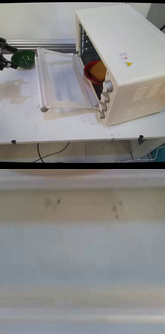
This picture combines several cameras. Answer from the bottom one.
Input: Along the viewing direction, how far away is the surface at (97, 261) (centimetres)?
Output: 52.6 centimetres.
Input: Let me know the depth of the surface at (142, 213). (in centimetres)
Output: 56.1 centimetres.
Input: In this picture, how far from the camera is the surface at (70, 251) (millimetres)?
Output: 531 millimetres.
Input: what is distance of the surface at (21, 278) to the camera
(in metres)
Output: 0.511 metres.
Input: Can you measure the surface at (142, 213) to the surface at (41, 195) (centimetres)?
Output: 11.5 centimetres.
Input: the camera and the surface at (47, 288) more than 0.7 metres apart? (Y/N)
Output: N.
